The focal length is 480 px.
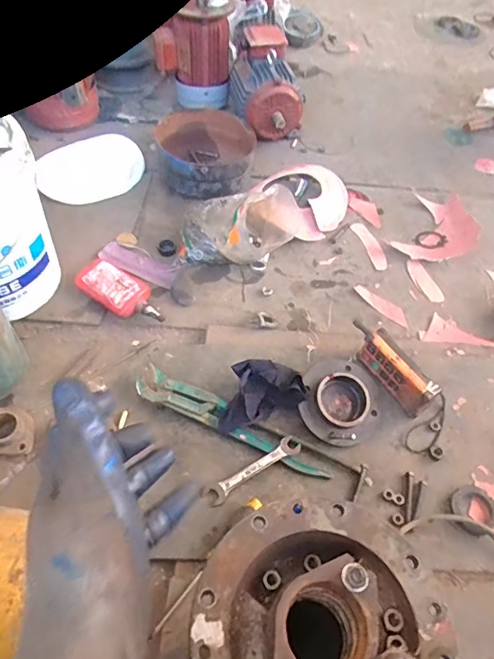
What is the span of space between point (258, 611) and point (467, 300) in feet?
2.708

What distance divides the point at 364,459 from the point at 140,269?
2.032 ft

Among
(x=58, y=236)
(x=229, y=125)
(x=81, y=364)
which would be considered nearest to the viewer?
(x=81, y=364)

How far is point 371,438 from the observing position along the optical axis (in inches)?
33.06

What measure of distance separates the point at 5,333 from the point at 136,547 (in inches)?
27.37

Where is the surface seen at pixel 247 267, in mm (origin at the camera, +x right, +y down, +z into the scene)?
(1, -138, 1082)

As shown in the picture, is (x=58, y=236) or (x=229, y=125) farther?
(x=229, y=125)

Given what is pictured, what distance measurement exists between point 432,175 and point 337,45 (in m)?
0.850

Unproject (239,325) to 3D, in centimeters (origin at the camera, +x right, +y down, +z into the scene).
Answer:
(-1.5, -0.7, 99.2)

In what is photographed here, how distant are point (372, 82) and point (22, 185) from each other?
4.319ft

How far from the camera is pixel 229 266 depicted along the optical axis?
1.095 meters

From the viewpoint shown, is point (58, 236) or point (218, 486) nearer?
point (218, 486)

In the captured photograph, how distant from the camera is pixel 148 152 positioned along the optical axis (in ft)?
4.299

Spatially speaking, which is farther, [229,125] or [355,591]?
[229,125]

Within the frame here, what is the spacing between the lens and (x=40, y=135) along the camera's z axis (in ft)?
4.368

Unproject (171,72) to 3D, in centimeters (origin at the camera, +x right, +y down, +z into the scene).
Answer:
(-22.3, -75.5, 142.1)

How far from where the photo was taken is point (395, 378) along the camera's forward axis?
874 mm

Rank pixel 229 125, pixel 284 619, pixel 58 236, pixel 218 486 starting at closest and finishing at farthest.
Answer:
pixel 284 619 < pixel 218 486 < pixel 58 236 < pixel 229 125

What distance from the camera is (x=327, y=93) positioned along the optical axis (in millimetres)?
1639

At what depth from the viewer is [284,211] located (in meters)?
1.065

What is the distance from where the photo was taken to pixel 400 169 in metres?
1.354

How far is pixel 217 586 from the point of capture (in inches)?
18.32

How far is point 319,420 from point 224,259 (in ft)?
1.440
